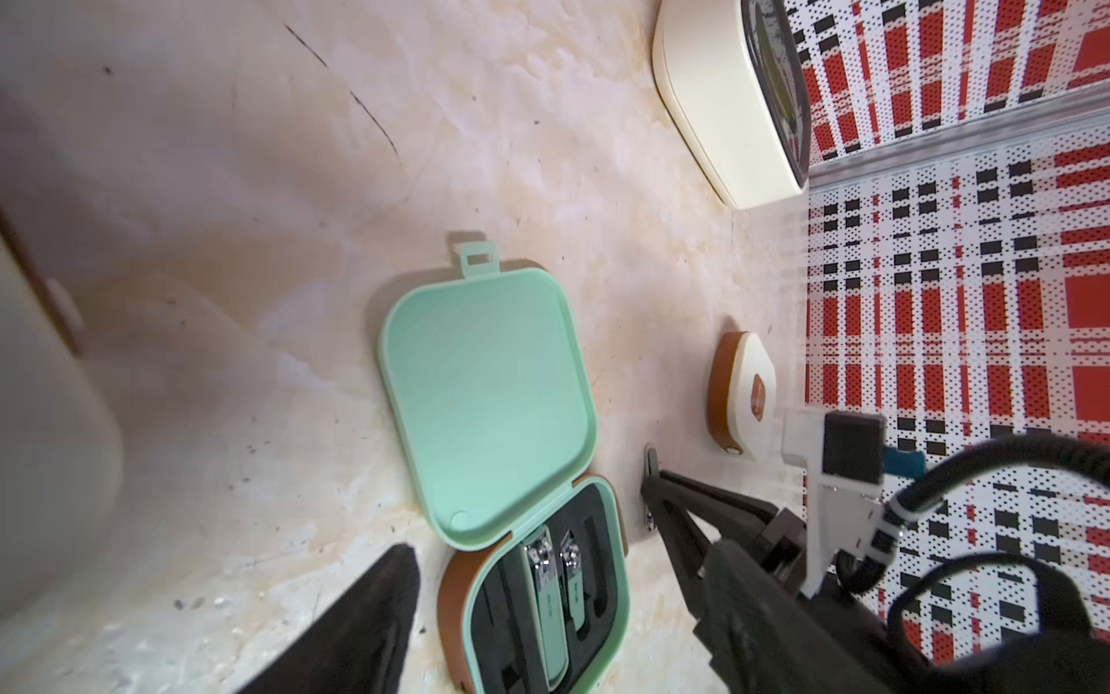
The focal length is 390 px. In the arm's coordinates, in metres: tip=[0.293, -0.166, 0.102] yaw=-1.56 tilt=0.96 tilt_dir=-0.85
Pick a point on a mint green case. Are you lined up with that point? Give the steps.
Mint green case: pixel (480, 355)
Where the gripper would land if lowered vertically: (396, 495)
Offset right in the picture ≈ 0.036 m
Offset up in the picture ≈ 0.053 m
Picture right, in the arm's axes = (cos(yaw), sin(yaw)) = (cos(-1.56), sin(-1.56)) = (0.011, -1.000)
Picture up, in the arm's axes = (-sin(yaw), cos(yaw)) = (1.000, 0.011)
Move = offset right × picture right + offset up × picture up = 0.036 × (0.011, -1.000) + 0.053 × (1.000, 0.011) = (0.053, -0.035) m
Target = tip + move = (0.293, -0.166) + (0.053, -0.035) = (0.346, -0.201) m
Length of the move = √(0.053² + (-0.035)²) = 0.064 m
Lined up (within 0.02 m)? 0.064 ≥ 0.02, so no
